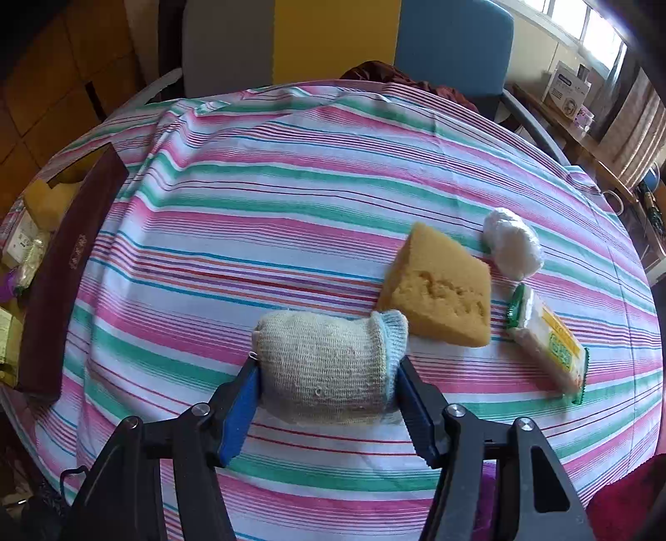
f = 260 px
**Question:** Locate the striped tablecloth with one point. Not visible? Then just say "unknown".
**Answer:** (291, 200)

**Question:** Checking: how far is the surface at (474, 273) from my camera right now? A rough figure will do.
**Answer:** about 143 millimetres

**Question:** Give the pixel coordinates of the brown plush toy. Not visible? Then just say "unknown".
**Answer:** unknown

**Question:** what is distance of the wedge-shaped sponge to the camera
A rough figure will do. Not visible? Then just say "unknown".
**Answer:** about 136 millimetres

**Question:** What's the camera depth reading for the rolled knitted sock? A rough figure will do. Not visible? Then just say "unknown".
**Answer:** about 100 millimetres

